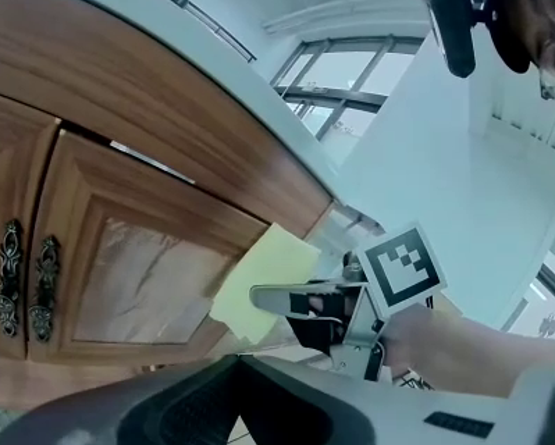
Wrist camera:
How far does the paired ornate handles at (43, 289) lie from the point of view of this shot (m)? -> 0.106m
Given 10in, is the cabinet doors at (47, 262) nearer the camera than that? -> yes
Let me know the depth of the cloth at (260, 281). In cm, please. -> 24.2cm
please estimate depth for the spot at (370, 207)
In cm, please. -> 241.6cm
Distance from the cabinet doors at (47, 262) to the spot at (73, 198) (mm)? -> 61mm
